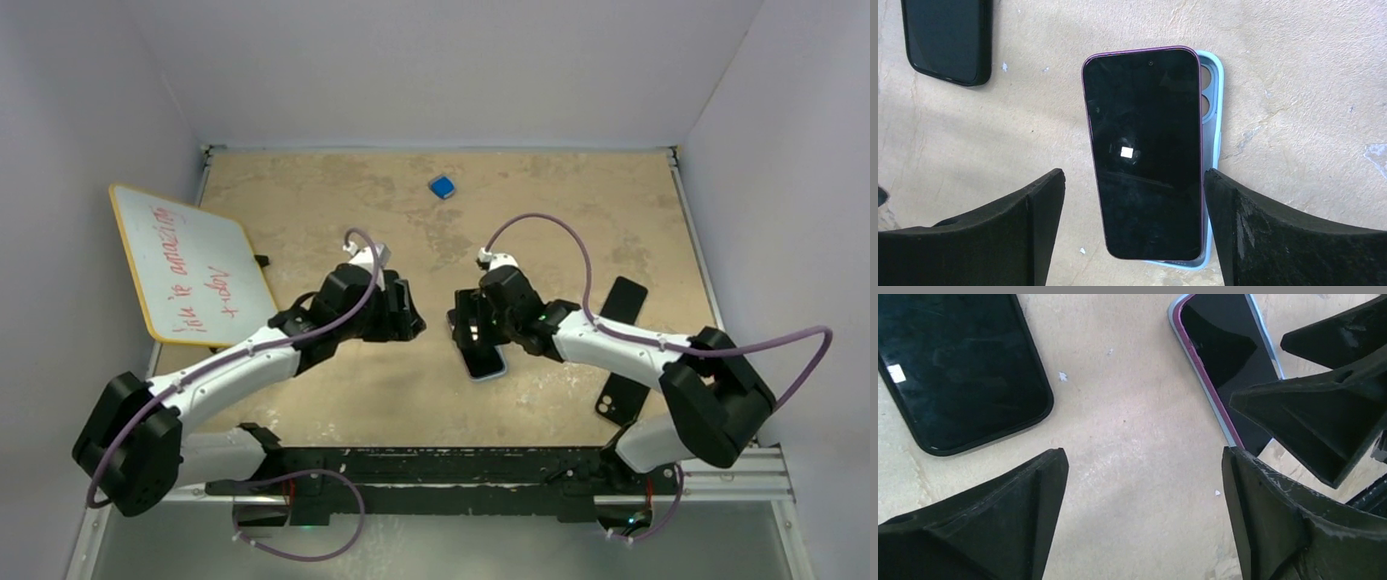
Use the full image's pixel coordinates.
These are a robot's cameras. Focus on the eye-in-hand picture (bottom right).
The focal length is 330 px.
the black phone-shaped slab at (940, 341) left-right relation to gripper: Left.
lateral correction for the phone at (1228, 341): Right.
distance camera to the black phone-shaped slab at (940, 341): 17.3 centimeters.
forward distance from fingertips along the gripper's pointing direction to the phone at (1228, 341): 13.2 centimeters.
